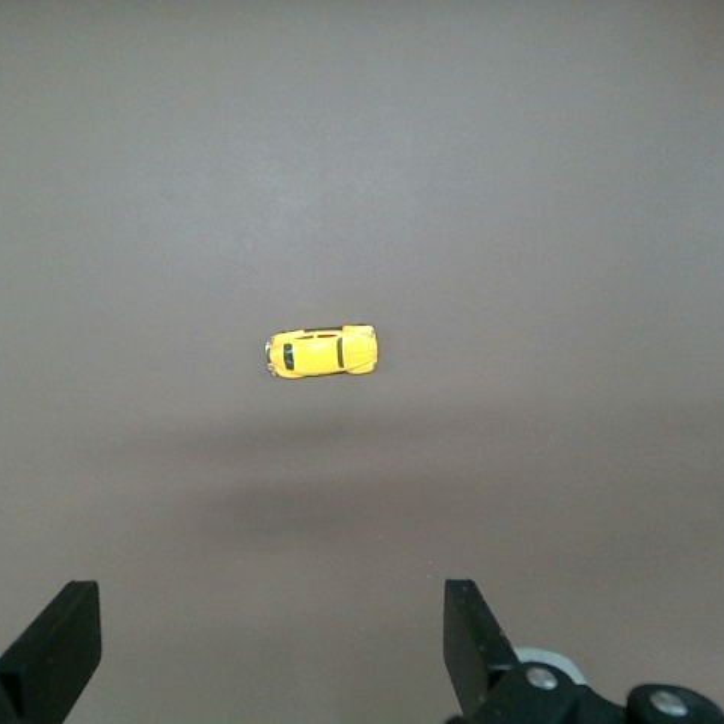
How long is the yellow beetle car from one end to the other (mm)? Roughly is fine. Number only.
107
How wide is the yellow beetle car from the gripper's point of view (mm)? Roughly is fine. Number only.
45
Need depth of the yellow beetle car from the camera. I need it in mm. Roughly is fine. Number only.
559
